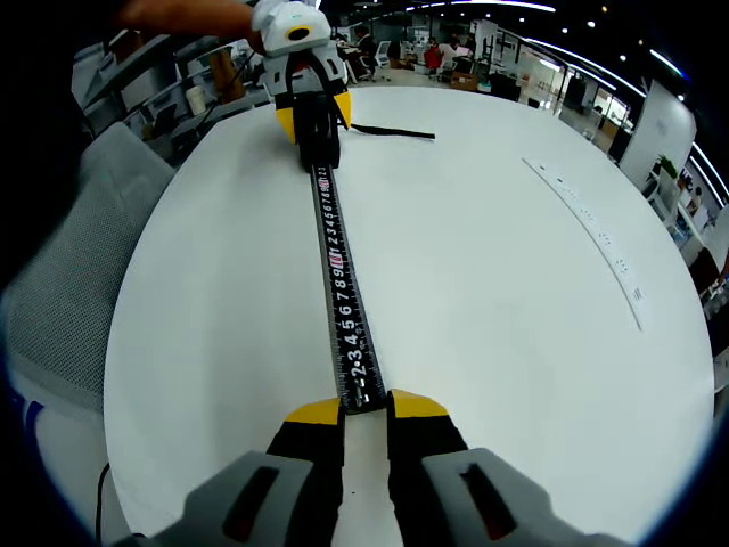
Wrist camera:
farther from camera (pixel column 314, row 173 vs pixel column 296, row 89) = Pixel column 296, row 89.
pixel column 505, row 165 z distance from camera = 26.3 cm.
d_depth(pixel column 540, row 114, pixel column 215, row 264) = 33.0 cm.
